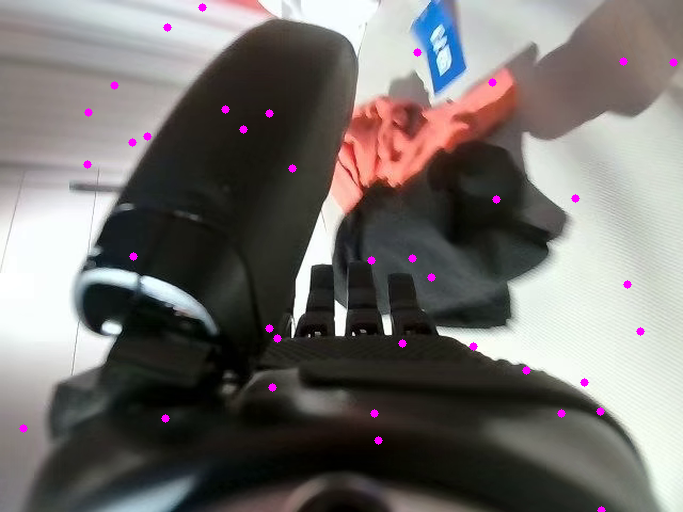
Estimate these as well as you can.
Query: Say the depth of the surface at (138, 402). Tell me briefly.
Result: Maybe 5.4 centimetres.
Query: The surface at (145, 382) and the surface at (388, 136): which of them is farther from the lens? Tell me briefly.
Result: The surface at (388, 136) lies farther out.
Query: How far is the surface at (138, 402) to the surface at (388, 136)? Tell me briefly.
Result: Somewhere around 35.4 centimetres.
